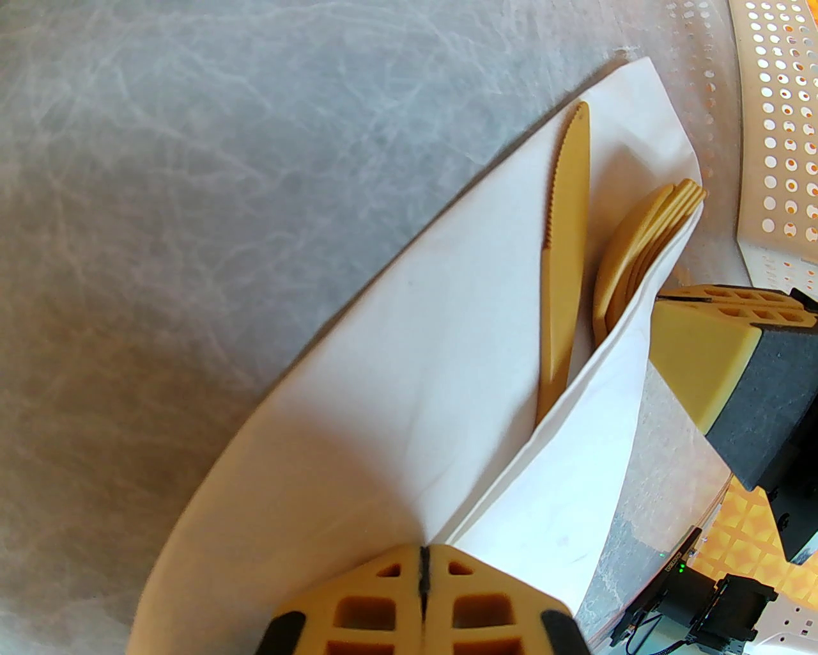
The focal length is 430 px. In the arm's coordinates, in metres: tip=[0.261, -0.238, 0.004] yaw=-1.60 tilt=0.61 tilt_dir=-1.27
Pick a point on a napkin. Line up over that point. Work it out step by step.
Napkin: at (399, 433)
Where the gripper would land: (387, 538)
Error right in the image: about -0.001 m
Error up in the image: about 0.033 m
Image right, in the arm's axes = (cos(yaw), sin(yaw)) = (cos(-1.60), sin(-1.60)) = (-0.029, -1.000)
Image up, in the arm's axes = (-sin(yaw), cos(yaw)) = (1.000, -0.029)
Move = error right * image right + error up * image up = -0.001 * (-0.029, -1.000) + 0.033 * (1.000, -0.029) = (0.033, 0.000) m
Target = tip + move = (0.261, -0.238) + (0.033, 0.000) = (0.294, -0.238) m
Length of the move = sqrt(0.033^2 + 0.000^2) = 0.033 m
Already lined up (within 0.02 m)? 0.033 >= 0.02, so no
